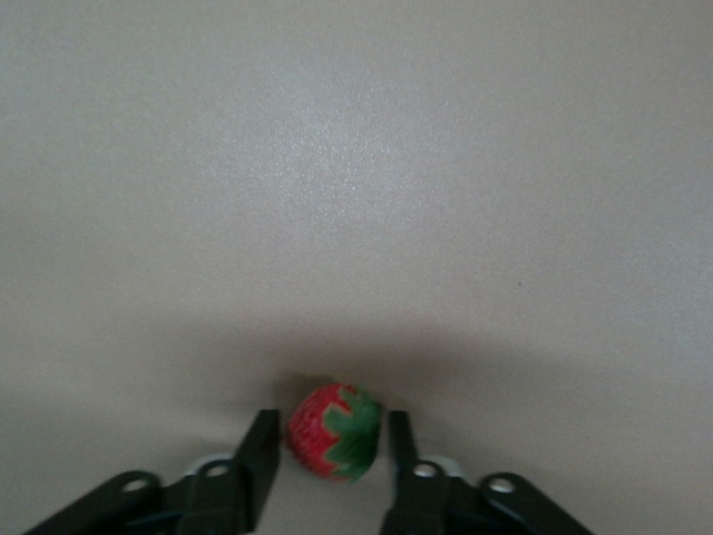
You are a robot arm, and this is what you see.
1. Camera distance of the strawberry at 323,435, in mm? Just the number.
131
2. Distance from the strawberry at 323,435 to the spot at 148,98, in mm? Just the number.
133
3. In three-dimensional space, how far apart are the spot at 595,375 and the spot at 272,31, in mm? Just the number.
172
